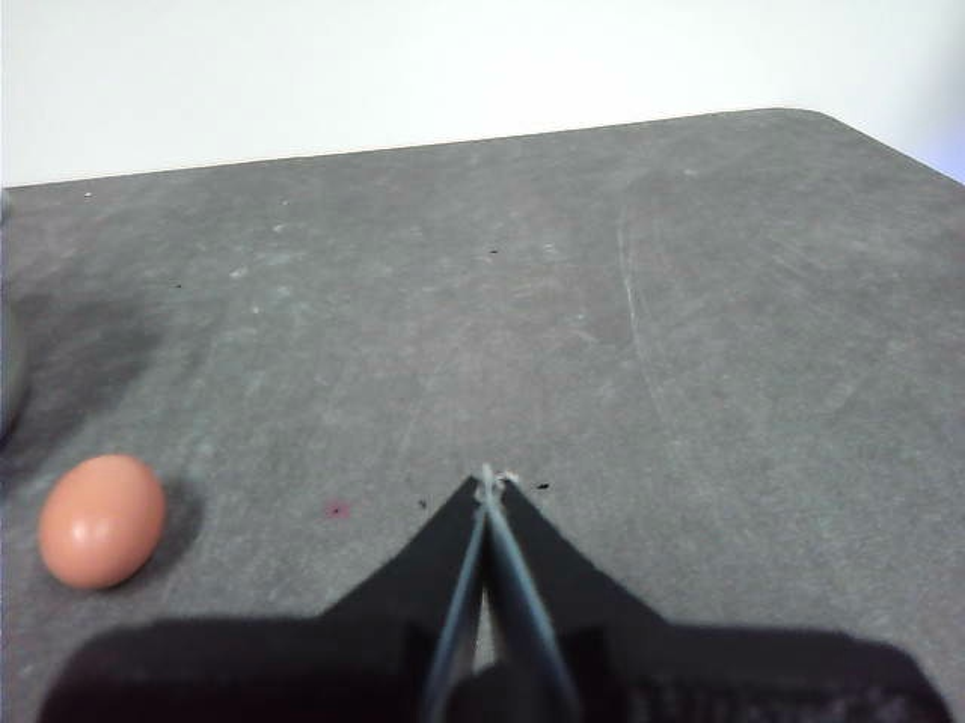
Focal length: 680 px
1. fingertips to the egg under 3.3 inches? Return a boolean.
False
